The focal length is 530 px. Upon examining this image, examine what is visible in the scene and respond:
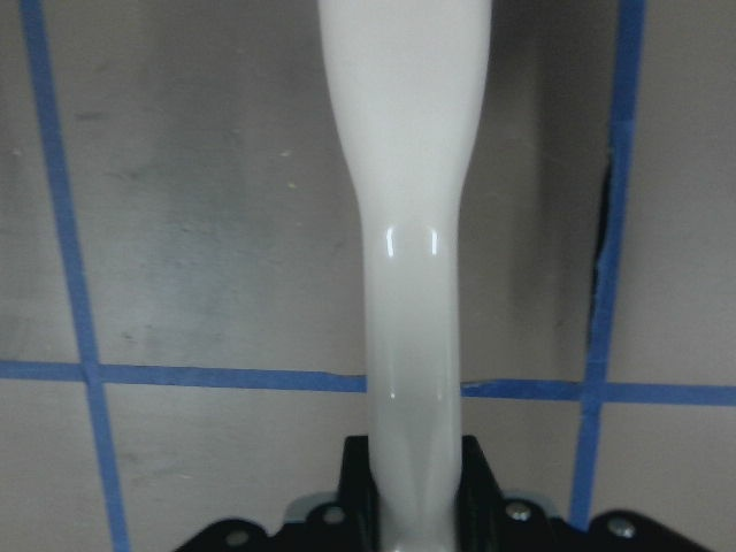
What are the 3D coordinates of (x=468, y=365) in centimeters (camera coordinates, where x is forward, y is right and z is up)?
(24.4, 4.5, -4.0)

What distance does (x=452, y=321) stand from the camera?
0.127 metres

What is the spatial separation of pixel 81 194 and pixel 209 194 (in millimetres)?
59

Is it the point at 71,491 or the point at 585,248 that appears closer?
the point at 585,248

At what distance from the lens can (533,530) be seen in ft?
0.350

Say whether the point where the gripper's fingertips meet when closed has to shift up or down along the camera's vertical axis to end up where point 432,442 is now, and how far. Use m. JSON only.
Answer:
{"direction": "up", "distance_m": 0.019}

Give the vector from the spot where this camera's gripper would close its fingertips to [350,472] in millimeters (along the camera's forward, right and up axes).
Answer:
(-25, -17, 8)

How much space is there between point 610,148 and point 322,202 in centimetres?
11.8

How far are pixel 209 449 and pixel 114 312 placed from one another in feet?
0.270

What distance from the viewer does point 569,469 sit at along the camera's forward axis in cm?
25.6

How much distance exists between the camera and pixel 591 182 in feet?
0.703

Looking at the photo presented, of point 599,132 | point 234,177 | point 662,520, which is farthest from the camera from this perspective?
point 662,520

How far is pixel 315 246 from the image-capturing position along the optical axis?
234mm

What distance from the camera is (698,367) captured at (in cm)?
23.5

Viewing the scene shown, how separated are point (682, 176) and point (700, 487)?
0.491ft

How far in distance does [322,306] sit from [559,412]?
0.120 meters

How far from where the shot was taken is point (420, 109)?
0.387ft

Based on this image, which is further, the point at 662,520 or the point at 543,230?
the point at 662,520

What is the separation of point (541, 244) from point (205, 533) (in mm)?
171

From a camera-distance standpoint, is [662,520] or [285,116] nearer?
[285,116]

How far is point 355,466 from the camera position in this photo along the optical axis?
13.8 centimetres

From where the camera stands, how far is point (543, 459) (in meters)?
0.255

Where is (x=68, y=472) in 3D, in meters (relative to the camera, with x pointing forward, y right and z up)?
(0.279, -0.158, -0.102)

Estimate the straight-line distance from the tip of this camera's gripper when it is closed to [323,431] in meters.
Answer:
0.107

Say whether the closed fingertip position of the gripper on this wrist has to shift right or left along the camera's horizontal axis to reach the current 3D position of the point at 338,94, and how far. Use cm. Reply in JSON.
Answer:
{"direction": "left", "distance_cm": 1.9}

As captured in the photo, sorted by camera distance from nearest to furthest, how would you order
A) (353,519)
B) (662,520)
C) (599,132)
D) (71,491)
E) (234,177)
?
(353,519) → (599,132) → (234,177) → (662,520) → (71,491)

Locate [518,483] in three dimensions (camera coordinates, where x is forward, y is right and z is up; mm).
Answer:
(260, 72, -100)
